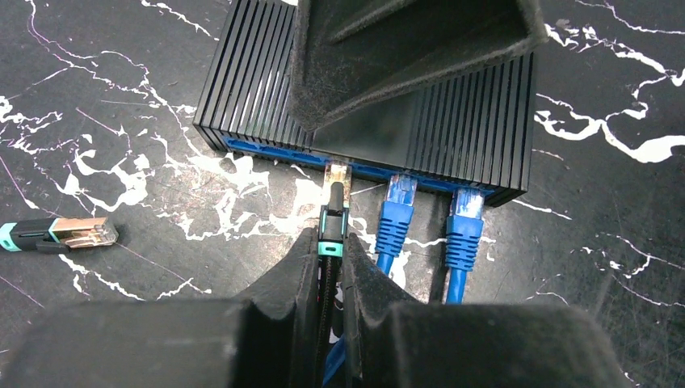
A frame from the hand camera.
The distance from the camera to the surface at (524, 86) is 15 cm.
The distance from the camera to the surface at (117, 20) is 18 cm.
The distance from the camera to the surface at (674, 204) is 17 cm.
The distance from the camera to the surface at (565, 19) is 19 cm.
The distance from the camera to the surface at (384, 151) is 14 cm.
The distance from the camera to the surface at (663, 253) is 16 cm.
